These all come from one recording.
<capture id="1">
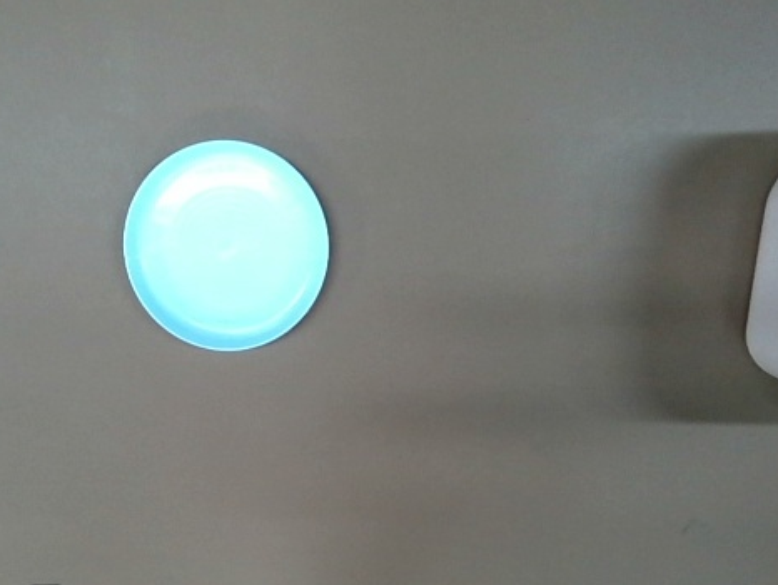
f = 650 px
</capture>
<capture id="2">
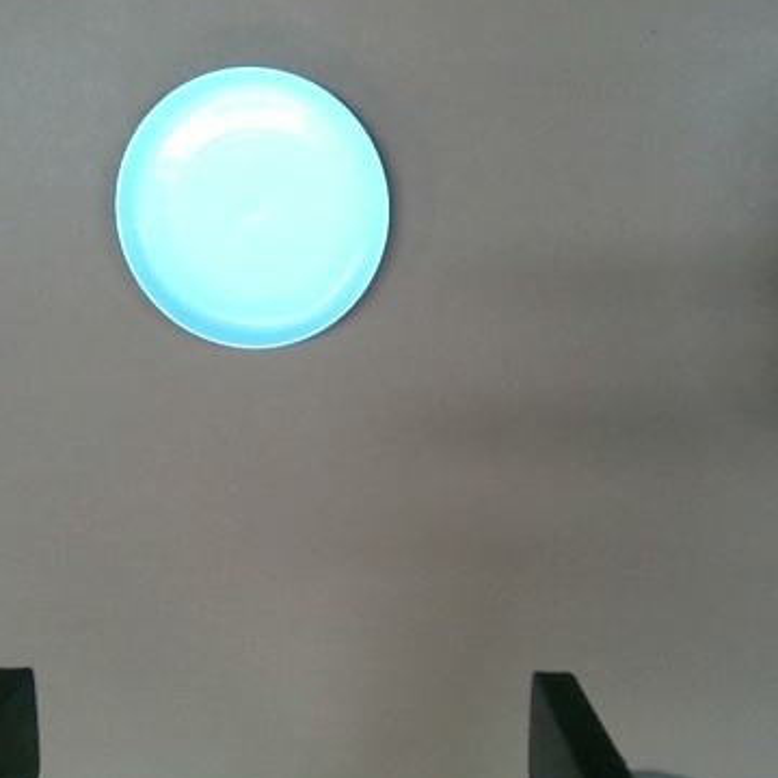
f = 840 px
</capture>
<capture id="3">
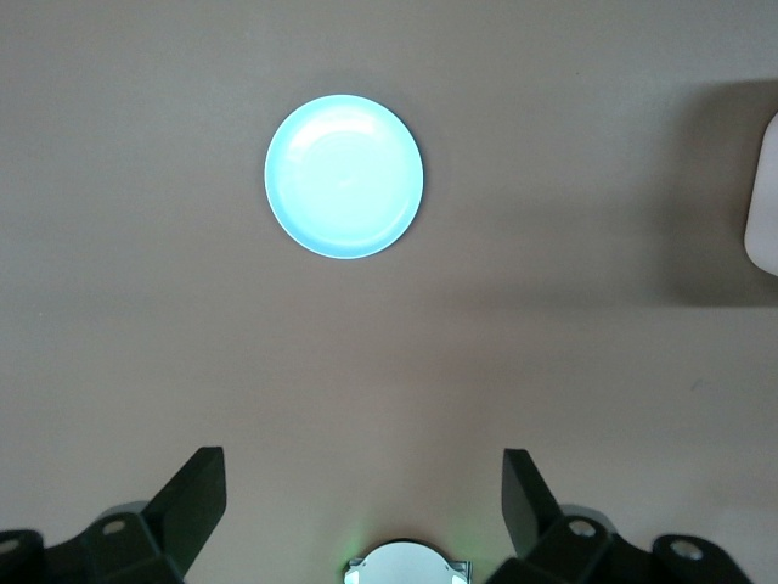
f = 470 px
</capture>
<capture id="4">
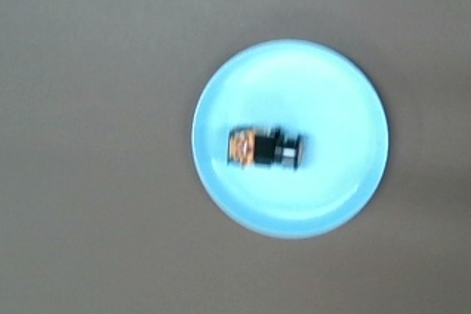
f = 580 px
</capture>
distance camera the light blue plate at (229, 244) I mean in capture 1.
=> 23.2 in
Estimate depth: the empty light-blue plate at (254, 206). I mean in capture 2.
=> 22.5 in
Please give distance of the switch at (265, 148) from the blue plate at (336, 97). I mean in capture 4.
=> 3.2 in
